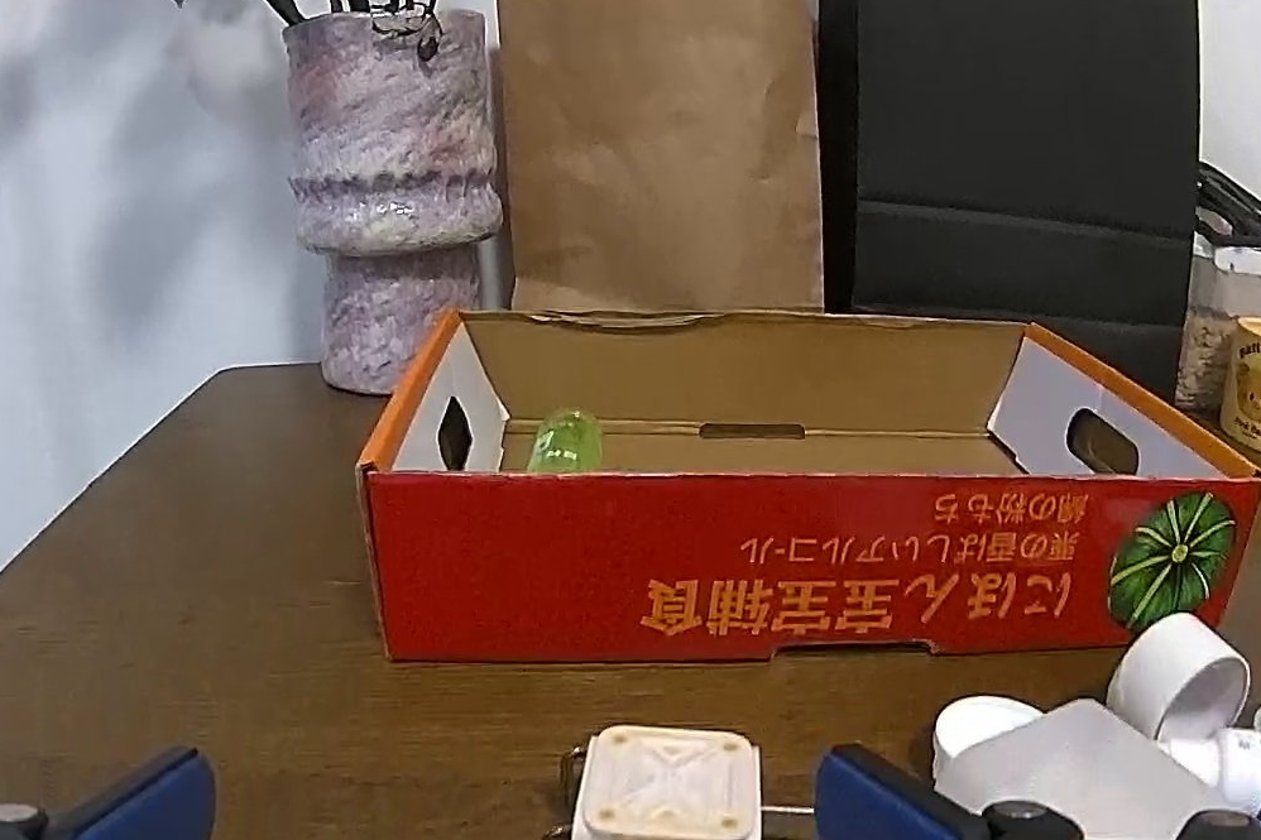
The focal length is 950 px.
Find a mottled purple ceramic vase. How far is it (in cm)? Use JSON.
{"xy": [392, 183], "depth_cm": 51.9}
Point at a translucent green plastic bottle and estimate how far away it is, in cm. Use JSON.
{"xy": [567, 440], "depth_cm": 42.2}
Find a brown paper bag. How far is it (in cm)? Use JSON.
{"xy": [658, 109], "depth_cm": 55.1}
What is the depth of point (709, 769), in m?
0.215
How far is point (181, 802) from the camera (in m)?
0.126
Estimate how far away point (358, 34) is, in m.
0.482
